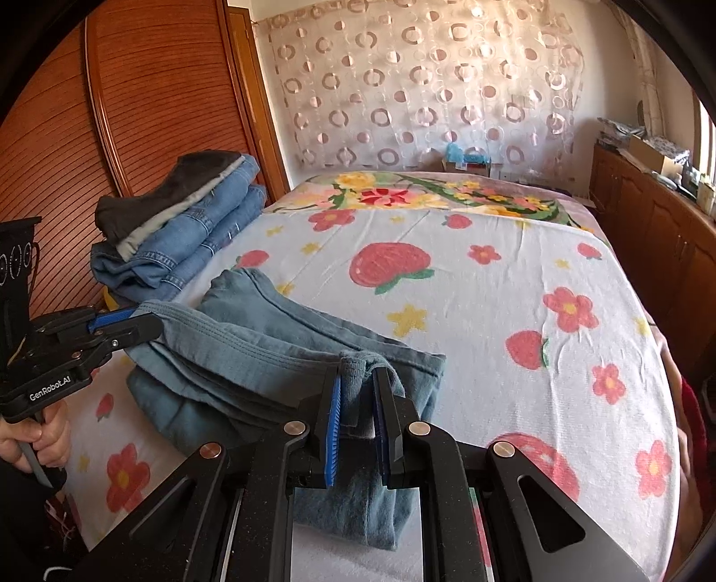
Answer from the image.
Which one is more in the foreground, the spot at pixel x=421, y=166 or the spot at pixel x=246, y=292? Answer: spot at pixel x=246, y=292
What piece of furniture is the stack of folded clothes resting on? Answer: The bed.
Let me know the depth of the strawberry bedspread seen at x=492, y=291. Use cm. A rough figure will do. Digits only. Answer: 21
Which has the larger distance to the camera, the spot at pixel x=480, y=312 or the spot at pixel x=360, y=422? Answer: spot at pixel x=480, y=312
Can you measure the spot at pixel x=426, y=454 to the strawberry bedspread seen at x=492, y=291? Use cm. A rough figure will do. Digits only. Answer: 18
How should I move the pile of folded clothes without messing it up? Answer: Support it from underneath with both hands.
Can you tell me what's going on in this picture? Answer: Black grippers are handling a blue-grey garment on a bed with a strawberry and flower pattern, with a stack of folded clothes nearby in a bedroom.
